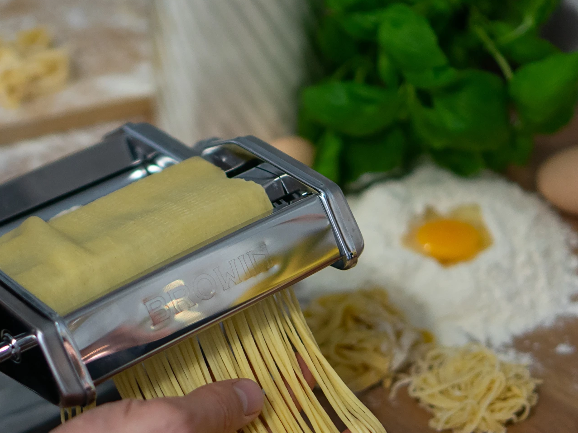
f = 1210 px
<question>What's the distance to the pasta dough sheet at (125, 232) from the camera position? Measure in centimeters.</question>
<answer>55.8</answer>
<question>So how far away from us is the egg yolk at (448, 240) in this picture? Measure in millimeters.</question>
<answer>799</answer>
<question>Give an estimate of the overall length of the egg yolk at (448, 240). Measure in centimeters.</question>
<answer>4.7</answer>
